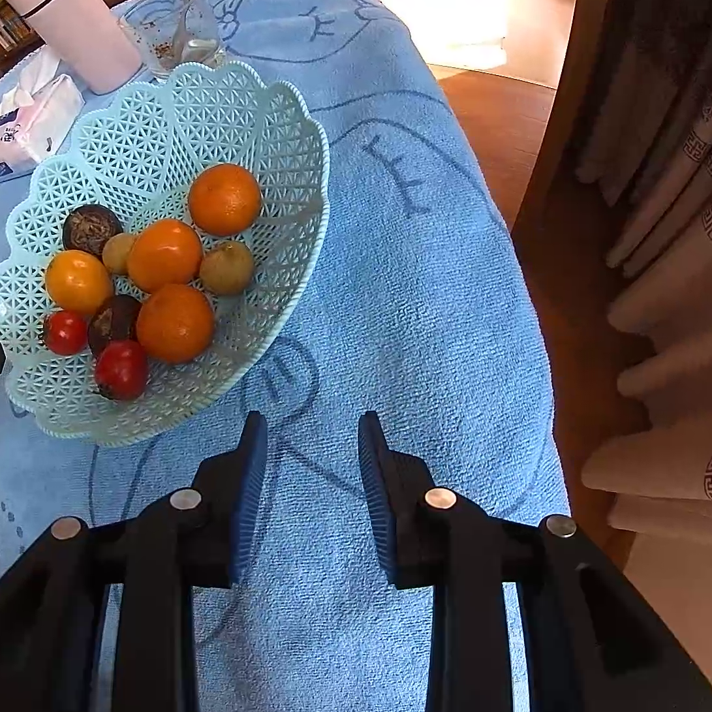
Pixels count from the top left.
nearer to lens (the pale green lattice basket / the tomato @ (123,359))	The tomato
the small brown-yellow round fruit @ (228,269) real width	2.6 centimeters
